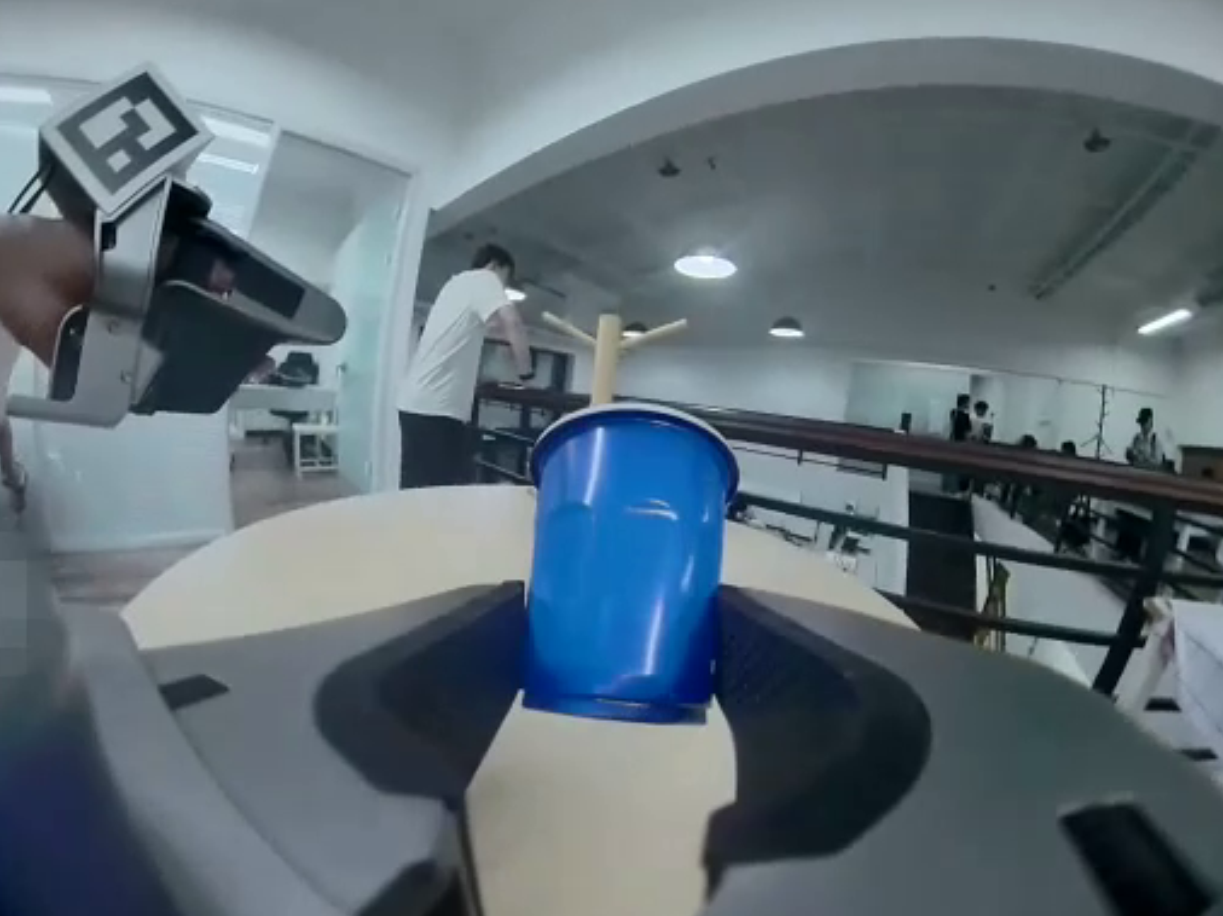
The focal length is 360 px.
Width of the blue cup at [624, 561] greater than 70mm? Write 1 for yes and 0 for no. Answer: 0
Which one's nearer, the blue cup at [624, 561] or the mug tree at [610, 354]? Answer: The closer one is the blue cup.
